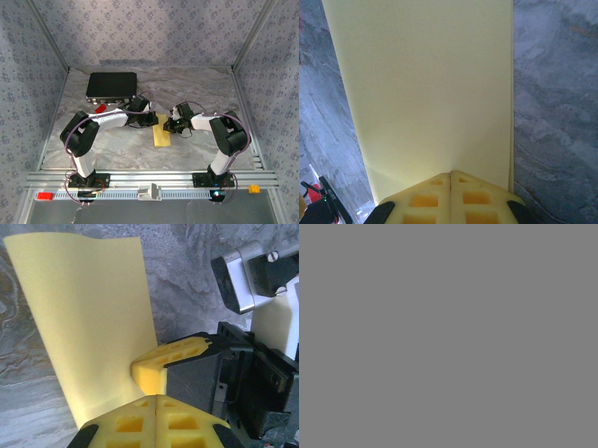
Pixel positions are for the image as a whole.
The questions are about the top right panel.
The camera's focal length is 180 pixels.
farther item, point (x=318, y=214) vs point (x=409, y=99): point (x=318, y=214)
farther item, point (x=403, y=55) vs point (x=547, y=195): point (x=403, y=55)
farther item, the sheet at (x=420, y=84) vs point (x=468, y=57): the sheet at (x=420, y=84)
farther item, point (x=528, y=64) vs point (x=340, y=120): point (x=340, y=120)
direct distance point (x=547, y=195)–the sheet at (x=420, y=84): 70 mm
